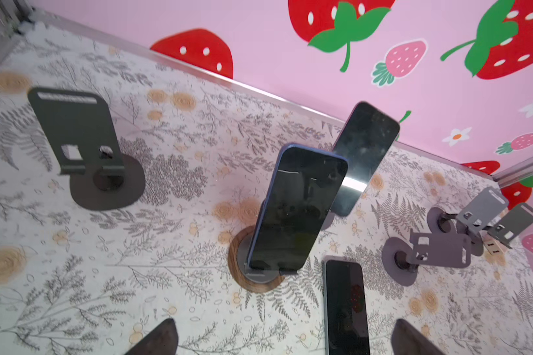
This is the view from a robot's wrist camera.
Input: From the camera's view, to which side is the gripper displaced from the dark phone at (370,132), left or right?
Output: left
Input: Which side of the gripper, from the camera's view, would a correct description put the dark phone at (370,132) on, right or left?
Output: right
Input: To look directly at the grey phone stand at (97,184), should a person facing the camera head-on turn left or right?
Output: right
